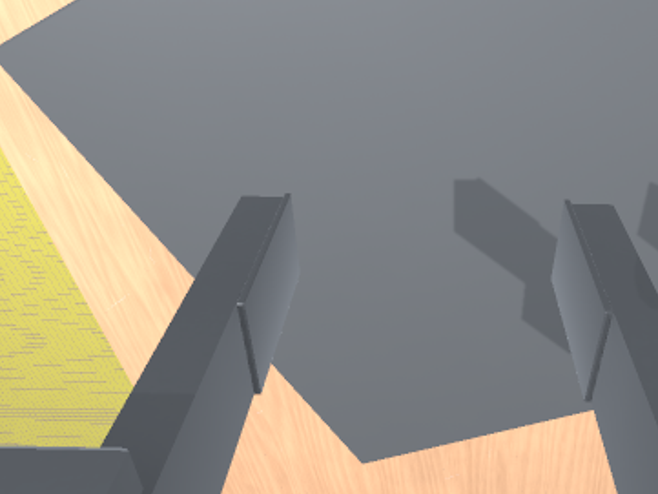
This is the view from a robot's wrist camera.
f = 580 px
the box located at (582, 51) distance from viewpoint = 0.14 meters
the spot at pixel (493, 288) range from camera = 0.20 meters
closer to viewer the spot at pixel (39, 88) vs the spot at pixel (308, 447) = The spot at pixel (39, 88)
farther object (the spot at pixel (345, 183) | the spot at pixel (467, 66)) = The spot at pixel (345, 183)
estimated depth of the spot at pixel (305, 223) = 0.20 meters
